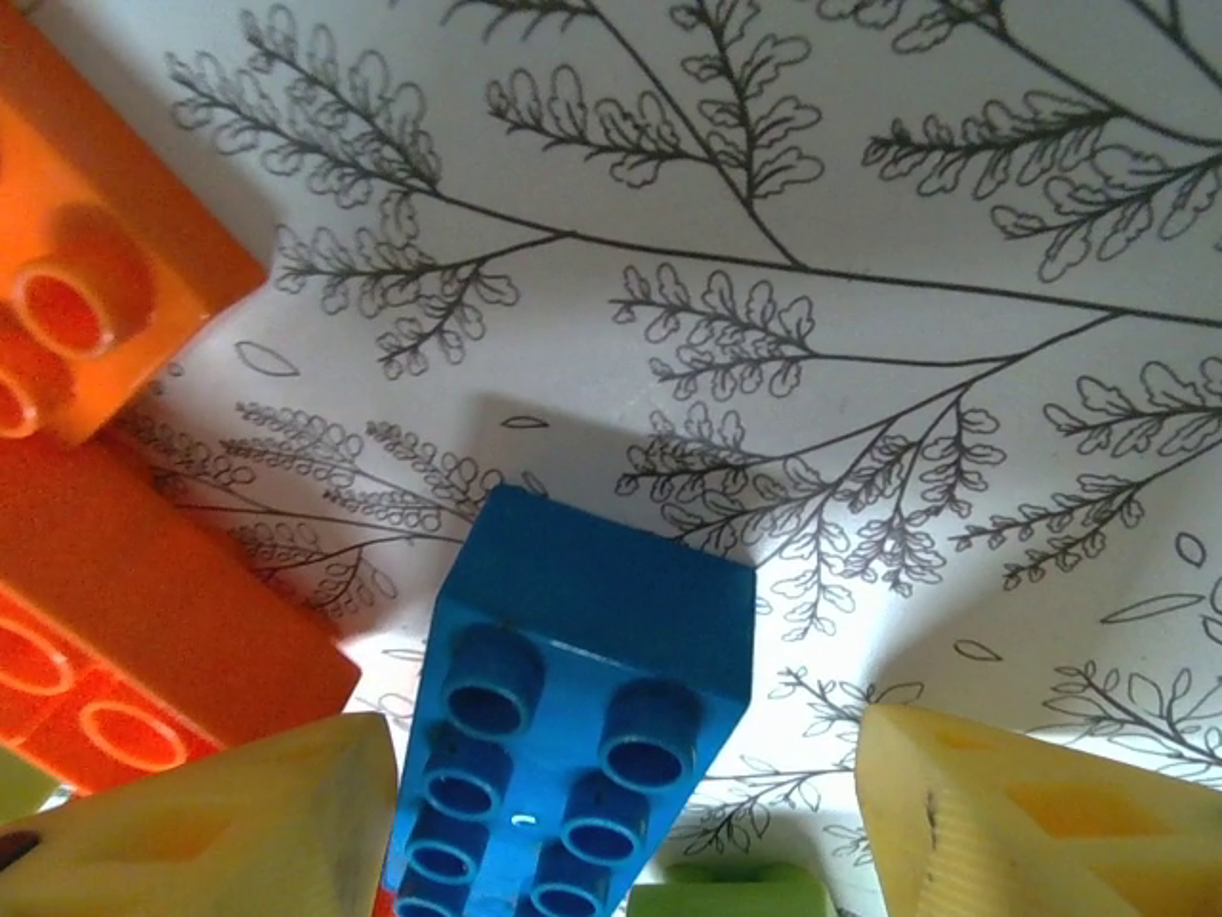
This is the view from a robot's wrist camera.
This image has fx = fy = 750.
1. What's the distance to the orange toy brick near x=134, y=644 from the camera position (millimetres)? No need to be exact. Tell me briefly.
79 mm, roughly.
